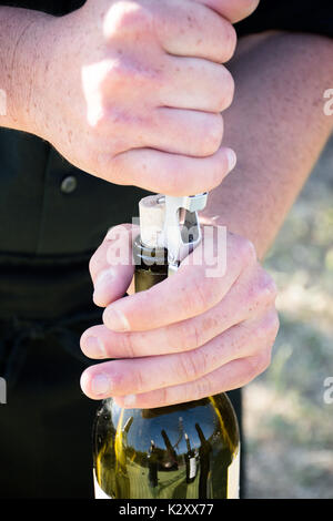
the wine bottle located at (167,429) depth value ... 21.6 inches
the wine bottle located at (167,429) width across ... 3.1 inches
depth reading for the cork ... 19.4 inches
